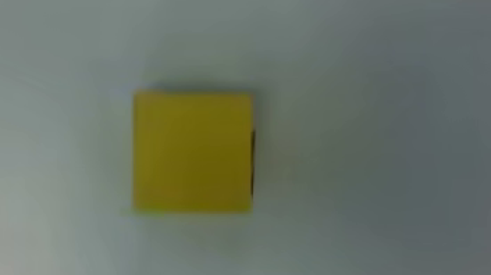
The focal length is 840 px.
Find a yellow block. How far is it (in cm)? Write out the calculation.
Position in the image: (194, 157)
Opposite edges: (193, 93), (193, 211)
Size in pixels = 211 - 93 = 118 px
True size ≈ 3.9 cm
Distance = focal length · true size / size in pixels = 840 · 3.9 / 118 = 27.8 cm
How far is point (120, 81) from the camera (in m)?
0.317
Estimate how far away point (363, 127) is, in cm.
31.8
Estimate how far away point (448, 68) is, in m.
0.320
